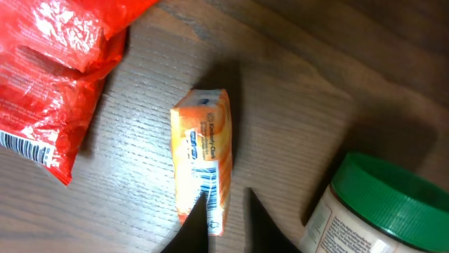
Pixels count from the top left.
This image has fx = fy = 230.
> Pulling the jar at (381,213) to centre it in the picture: is the trailing edge its left or right side?
right
> If I exchange the positions of the jar at (381,213) and the red pouch at (63,36), which way does the red pouch at (63,36) travel in this photo, left or right?
right
